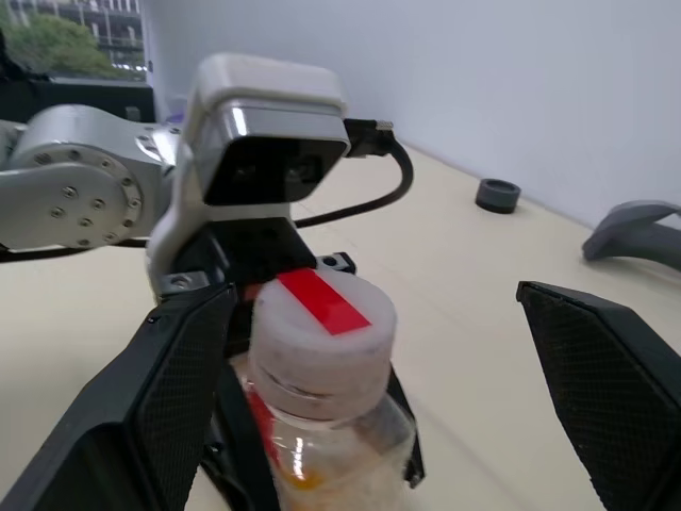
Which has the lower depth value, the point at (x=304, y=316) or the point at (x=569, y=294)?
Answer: Looks like the point at (x=569, y=294).
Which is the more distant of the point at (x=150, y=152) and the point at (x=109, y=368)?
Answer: The point at (x=150, y=152), I'd say.
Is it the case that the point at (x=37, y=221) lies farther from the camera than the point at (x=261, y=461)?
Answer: yes
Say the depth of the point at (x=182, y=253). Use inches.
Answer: It's roughly 6.7in from the lens.
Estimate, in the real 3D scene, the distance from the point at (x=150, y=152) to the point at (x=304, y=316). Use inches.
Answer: My estimate is 5.7in.
